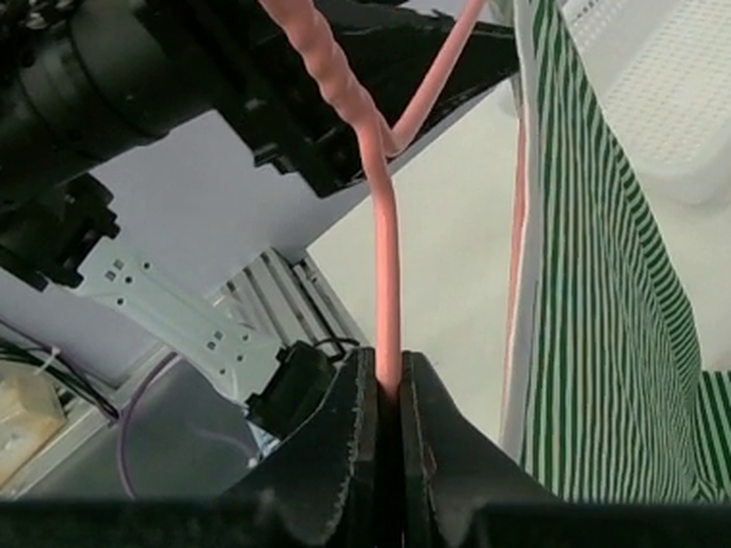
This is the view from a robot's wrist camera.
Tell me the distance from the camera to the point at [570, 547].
3.2 cm
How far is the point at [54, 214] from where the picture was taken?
54.5 cm
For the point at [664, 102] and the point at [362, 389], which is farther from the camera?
The point at [664, 102]
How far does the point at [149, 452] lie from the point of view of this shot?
92.5 cm
